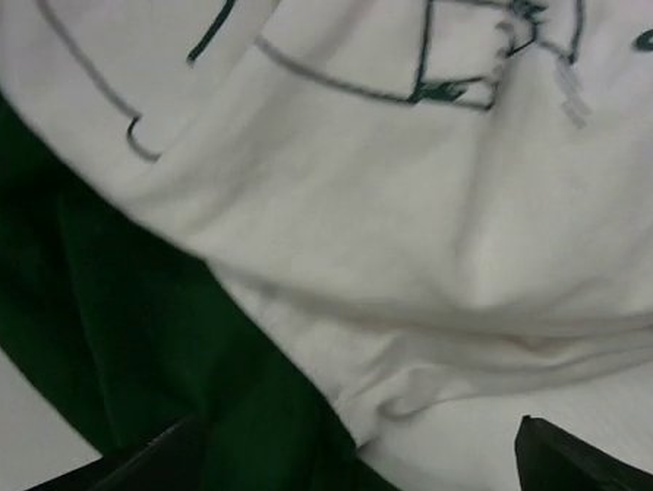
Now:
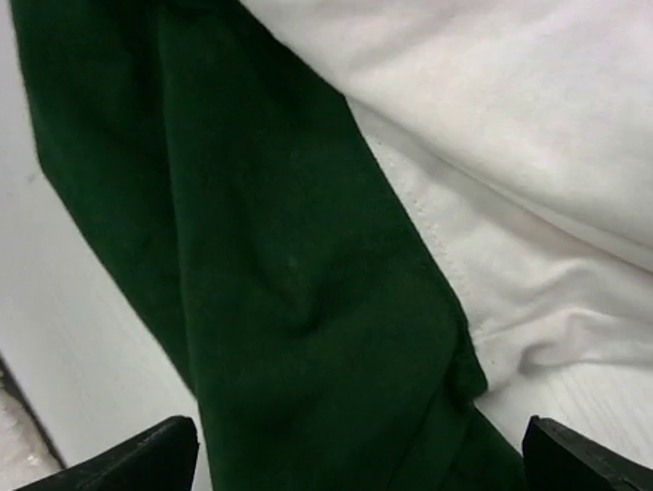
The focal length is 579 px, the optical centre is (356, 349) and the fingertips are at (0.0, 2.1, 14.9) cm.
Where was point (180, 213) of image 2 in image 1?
[95, 351]
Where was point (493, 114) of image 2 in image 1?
[294, 249]
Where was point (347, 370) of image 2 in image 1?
[239, 451]
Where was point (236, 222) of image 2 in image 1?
[136, 352]
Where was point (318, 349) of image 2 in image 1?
[220, 436]
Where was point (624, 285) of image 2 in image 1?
[438, 342]
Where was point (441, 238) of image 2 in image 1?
[289, 338]
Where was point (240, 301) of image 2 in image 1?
[154, 410]
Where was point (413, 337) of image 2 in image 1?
[284, 417]
